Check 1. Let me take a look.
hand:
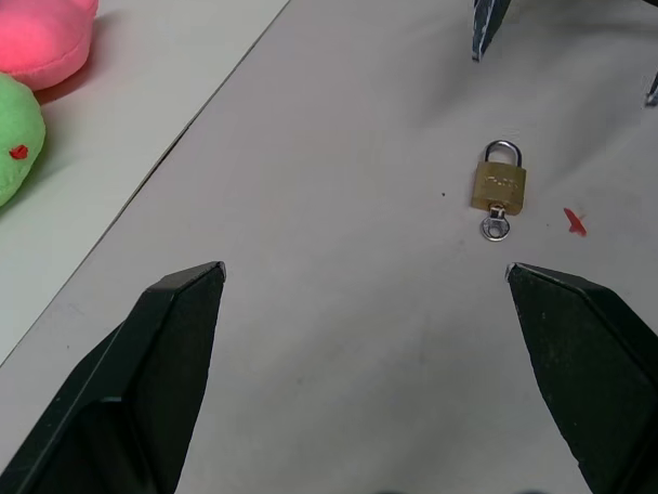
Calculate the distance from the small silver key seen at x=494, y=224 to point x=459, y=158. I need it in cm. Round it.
about 4 cm
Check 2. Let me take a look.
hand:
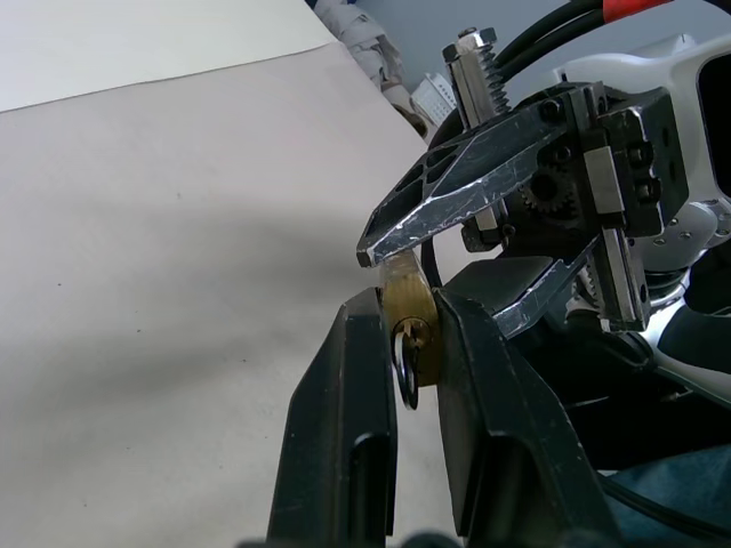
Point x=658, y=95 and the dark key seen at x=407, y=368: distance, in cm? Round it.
about 11 cm
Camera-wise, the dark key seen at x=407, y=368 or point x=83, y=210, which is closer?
the dark key seen at x=407, y=368
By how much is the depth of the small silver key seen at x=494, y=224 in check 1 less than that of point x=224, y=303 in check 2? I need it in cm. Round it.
5 cm
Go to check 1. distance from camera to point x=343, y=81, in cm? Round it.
about 26 cm
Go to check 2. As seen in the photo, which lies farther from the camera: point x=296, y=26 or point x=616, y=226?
point x=296, y=26
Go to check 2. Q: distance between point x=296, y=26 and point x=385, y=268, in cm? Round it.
about 53 cm
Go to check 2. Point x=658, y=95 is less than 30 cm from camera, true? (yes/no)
yes
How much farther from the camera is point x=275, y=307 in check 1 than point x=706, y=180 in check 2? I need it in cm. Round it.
6 cm
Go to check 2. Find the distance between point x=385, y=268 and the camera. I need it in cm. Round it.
about 10 cm
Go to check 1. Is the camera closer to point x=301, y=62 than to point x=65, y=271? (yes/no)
no
